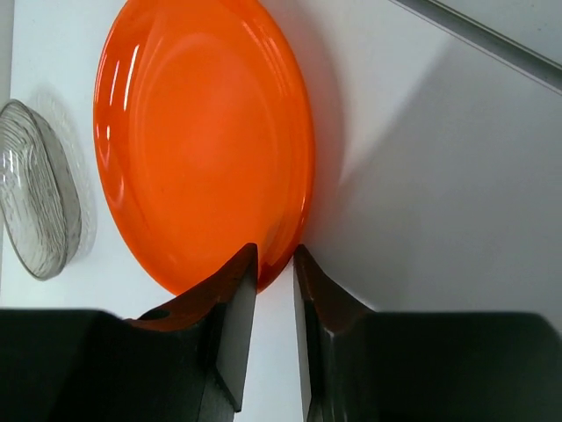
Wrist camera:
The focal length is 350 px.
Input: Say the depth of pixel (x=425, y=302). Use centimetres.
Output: Approximately 12.3 centimetres.
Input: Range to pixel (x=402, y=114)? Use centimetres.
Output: Pixel (x=402, y=114) sits about 11.7 centimetres away.
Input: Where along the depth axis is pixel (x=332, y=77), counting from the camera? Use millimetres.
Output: It's about 129 millimetres away.
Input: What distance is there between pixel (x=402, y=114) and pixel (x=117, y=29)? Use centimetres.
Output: approx 15.3 centimetres
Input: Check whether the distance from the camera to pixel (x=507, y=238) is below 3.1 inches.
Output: Nope
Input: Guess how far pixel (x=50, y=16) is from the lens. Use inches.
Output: Maybe 9.7 inches.
